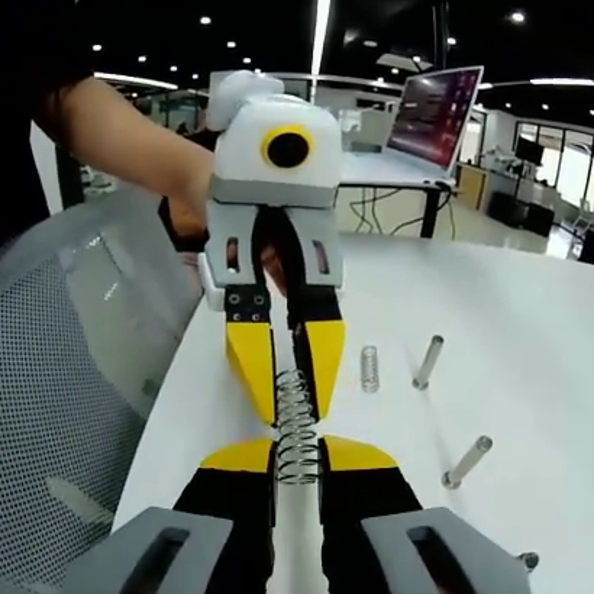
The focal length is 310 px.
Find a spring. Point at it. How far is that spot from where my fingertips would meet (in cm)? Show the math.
Where the fingertips would meet: pixel (296, 446), depth ~ 12.5 cm
Spring: pixel (296, 442), depth ~ 12.2 cm
Forward = object depth - fingertip depth = 12.2 - 12.5 = -0.3 cm
Right of the fingertips ~ 0.0 cm
Down from the fingertips ~ -0.4 cm
Total distance = sqrt(forward**2 + right**2 + down**2) = sqrt((-0.3)**2 + 0.0**2 + (-0.4)**2) = 0.5 cm
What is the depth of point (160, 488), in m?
0.178
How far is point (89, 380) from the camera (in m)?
0.214
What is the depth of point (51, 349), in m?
0.187
